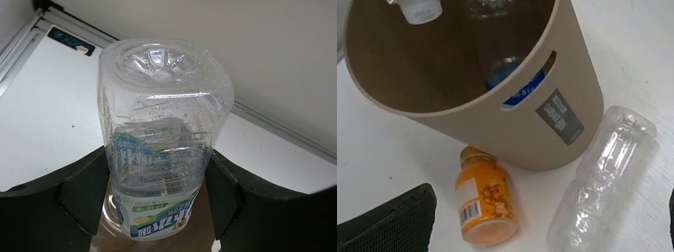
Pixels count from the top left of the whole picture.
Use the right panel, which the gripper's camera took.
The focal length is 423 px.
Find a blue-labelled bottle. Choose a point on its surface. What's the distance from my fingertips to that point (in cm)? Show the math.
Where the fingertips would meet: at (550, 195), depth ≈ 14.9 cm
Blue-labelled bottle: at (502, 67), depth ≈ 47.1 cm
Forward = object depth − fingertip depth = 47.1 − 14.9 = 32.2 cm
Right of the fingertips ≈ -6.8 cm
Down from the fingertips ≈ -10.7 cm
Distance = √(forward² + right² + down²) = √(32.2² + (-6.8)² + (-10.7)²) = 34.6 cm
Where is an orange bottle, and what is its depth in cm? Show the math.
Position in the image: (485, 198)
Edge pixels: (458, 199), (511, 191)
Size in the image = √((511 − 458)² + (199 − 191)²) = 54 px
Physical size ≈ 6.0 cm
Depth = focal length × physical size ÷ size in the image = 423 × 6.0 ÷ 54 = 47.0 cm
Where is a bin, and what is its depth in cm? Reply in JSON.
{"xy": [569, 88], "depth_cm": 38.2}
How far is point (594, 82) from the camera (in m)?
0.456
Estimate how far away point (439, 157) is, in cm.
58.2
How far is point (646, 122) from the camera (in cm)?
50.4
